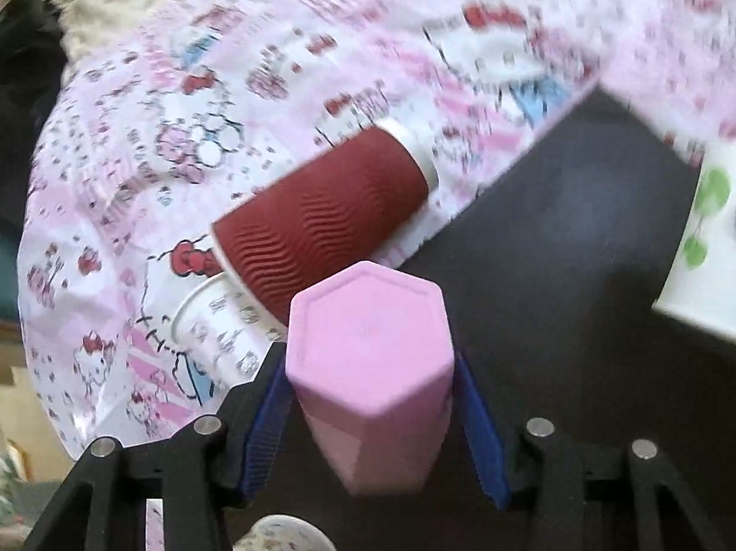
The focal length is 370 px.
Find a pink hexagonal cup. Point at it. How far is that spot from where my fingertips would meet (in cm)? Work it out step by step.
Where the fingertips would meet: at (372, 357), depth ≈ 13.1 cm
Pink hexagonal cup: at (371, 357), depth ≈ 10.3 cm
Forward = object depth - fingertip depth = 10.3 - 13.1 = -2.8 cm
Right of the fingertips ≈ 0.0 cm
Down from the fingertips ≈ -0.8 cm
Distance = √(forward² + right² + down²) = √((-2.8)² + 0.0² + (-0.8)²) = 2.9 cm
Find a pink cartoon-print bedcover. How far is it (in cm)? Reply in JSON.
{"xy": [310, 26], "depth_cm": 31.6}
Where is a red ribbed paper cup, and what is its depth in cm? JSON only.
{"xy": [322, 218], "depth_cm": 19.7}
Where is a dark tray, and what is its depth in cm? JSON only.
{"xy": [581, 249], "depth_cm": 21.3}
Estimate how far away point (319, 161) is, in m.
0.21
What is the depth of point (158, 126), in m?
0.33
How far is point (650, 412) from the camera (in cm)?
17.2
